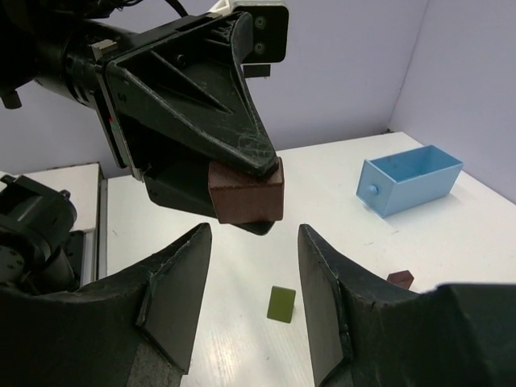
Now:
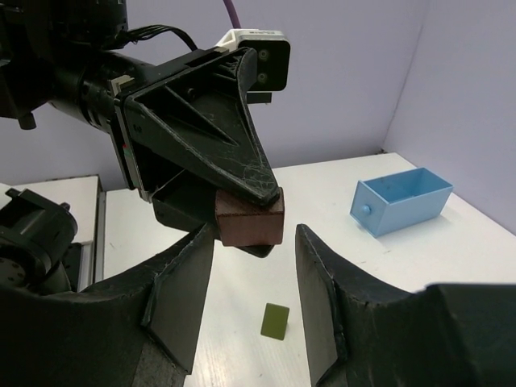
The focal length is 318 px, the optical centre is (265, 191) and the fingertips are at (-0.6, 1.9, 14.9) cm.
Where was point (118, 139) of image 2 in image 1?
[103, 112]
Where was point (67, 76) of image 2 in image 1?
[49, 48]
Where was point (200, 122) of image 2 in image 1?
[191, 90]
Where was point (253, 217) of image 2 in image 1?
[249, 190]
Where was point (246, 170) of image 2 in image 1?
[241, 139]
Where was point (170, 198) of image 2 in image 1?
[162, 175]
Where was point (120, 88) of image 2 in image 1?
[101, 53]
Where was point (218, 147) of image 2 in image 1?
[210, 115]
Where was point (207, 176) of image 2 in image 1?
[199, 146]
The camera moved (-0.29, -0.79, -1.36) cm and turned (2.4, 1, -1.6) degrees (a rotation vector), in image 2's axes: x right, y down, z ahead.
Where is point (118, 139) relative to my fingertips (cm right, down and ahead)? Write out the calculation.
In image 1: (103, 112)
Lens distortion: small
Corrected for the turn = (103, 112) rotated by (-2.4, -1, 1.6) degrees = (100, 121)
Disparity in x = 100 - 118 = -18 px
Pixels from centre = 100 - 265 = -165 px
Depth = (focal length · move right - pixels from centre · move ahead) / disparity = (318 · (-0.29) - (-165) · (-1.36)) / (-18) = (-92.22 - 224.4) / (-18) = -316.62 / (-18) = 17.6 cm
Right of the camera = (x - centre x) · depth / focal length = (118 - 265) · 17.6 / 318 = -8.1 cm
Down from the camera = (y - centre y) · depth / focal length = (139 - 191) · 17.6 / 318 = -2.9 cm
From the fingertips = (right, down, depth) - fingertips = (-8.1, -2.9, 17.6) - (-0.6, 1.9, 14.9) = (-7.5, -4.8, 2.7) cm
Between the fingers? no
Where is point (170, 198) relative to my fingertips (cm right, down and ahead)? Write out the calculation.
In image 1: (162, 175)
Lens distortion: small
Corrected for the turn = (162, 175) rotated by (-2.4, -1, 1.6) degrees = (156, 185)
Disparity in x = 156 - 170 = -14 px
Pixels from centre = 156 - 265 = -109 px
Depth = (focal length · move right - pixels from centre · move ahead) / disparity = (318 · (-0.29) - (-109) · (-1.36)) / (-14) = (-92.22 - 148.24) / (-14) = -240.46 / (-14) = 17.2 cm
Right of the camera = (x - centre x) · depth / focal length = (170 - 265) · 17.2 / 318 = -5.1 cm
Down from the camera = (y - centre y) · depth / focal length = (198 - 191) · 17.2 / 318 = 0.4 cm
From the fingertips = (right, down, depth) - fingertips = (-5.1, 0.4, 17.2) - (-0.6, 1.9, 14.9) = (-4.5, -1.5, 2.3) cm
Between the fingers? no
